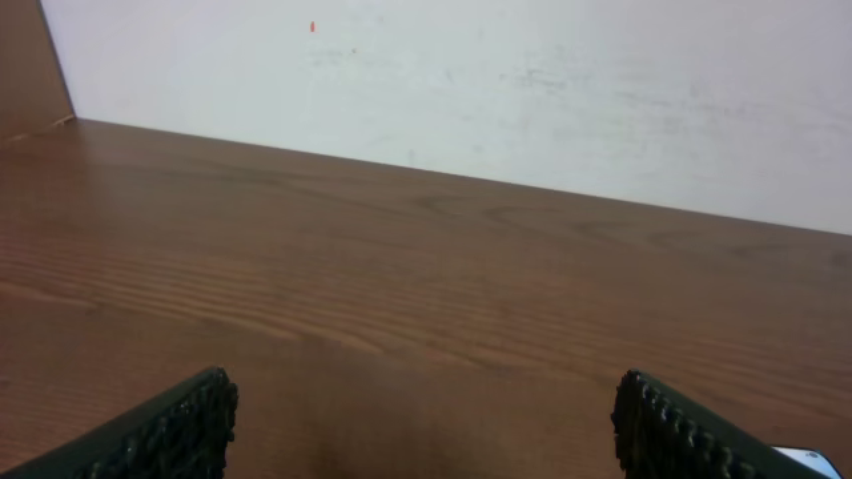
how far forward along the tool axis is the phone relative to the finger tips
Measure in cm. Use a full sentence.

The along-axis distance from the fingertips to the phone works out to 12.1 cm.

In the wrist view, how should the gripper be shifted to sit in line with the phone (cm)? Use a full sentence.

In the plane perpendicular to the gripper's axis, the tool must move to align with the phone by 24.8 cm to the right and 18.0 cm down.

